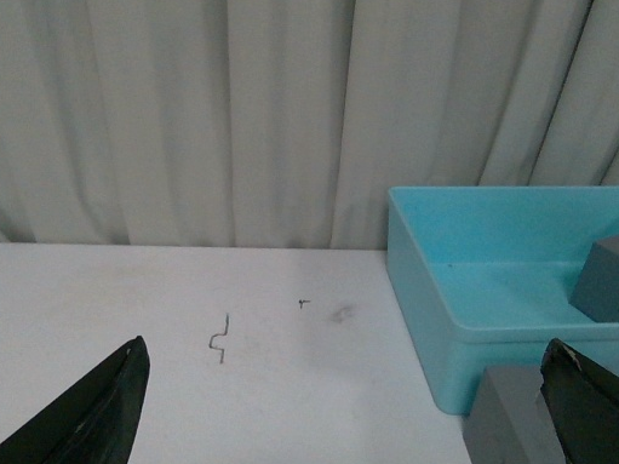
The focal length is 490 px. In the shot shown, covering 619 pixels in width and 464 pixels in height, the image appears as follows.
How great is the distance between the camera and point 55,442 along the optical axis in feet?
0.222

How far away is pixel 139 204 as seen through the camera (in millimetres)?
557

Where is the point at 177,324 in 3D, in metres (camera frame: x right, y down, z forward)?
(-0.133, 0.093, 0.479)

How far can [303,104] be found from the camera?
0.494 metres

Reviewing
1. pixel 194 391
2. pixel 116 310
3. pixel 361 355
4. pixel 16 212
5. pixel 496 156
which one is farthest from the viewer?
pixel 16 212

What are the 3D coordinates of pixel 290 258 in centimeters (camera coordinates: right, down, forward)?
(-2.4, 3.3, 59.1)

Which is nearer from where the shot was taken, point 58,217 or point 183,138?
point 183,138

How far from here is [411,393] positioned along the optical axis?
16.28 inches

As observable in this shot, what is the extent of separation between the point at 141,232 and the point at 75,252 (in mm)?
87

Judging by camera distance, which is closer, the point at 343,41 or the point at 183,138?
the point at 343,41

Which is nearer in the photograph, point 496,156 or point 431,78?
point 431,78

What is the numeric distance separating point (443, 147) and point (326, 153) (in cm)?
12.9

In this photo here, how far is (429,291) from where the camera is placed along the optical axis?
0.402m

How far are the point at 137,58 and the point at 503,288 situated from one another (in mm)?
454

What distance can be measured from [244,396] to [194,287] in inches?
6.57

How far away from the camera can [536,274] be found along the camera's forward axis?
1.892ft

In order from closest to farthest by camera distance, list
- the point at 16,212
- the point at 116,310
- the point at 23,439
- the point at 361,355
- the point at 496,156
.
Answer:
1. the point at 23,439
2. the point at 361,355
3. the point at 116,310
4. the point at 496,156
5. the point at 16,212

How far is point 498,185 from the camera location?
0.561m

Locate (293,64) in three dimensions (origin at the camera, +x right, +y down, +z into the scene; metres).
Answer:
(-0.015, -0.162, 0.471)

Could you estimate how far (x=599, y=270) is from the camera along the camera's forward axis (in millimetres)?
487

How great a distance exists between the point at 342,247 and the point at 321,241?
28 mm

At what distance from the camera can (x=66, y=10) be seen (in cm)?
44.6

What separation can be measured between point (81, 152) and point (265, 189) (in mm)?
208
